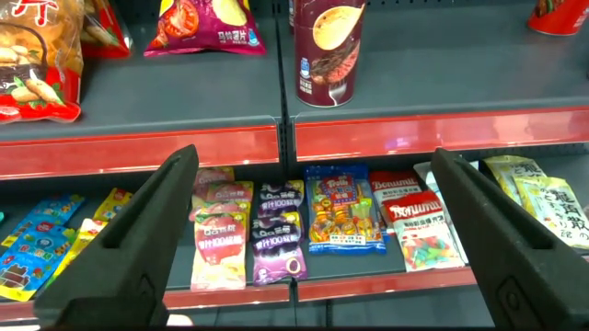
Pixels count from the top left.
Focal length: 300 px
**What's the additional depth of the snack packets at 340,212 compared with the point at 283,40? Measure in cm.**
23.2 centimetres.

**Which lies at the greater depth: the point at 525,229 or the point at 282,286?**
The point at 282,286.

**Quick one: depth of the point at 28,250? Measure in cm.**
72.1 centimetres.

**How far apart, point to point, are the point at 283,40 and the snack packets at 340,212? Measure in cm.**
38.7 centimetres.

**How far is the point at 273,215 from where the picture was taken? Measure in cm.**
69.8 centimetres.

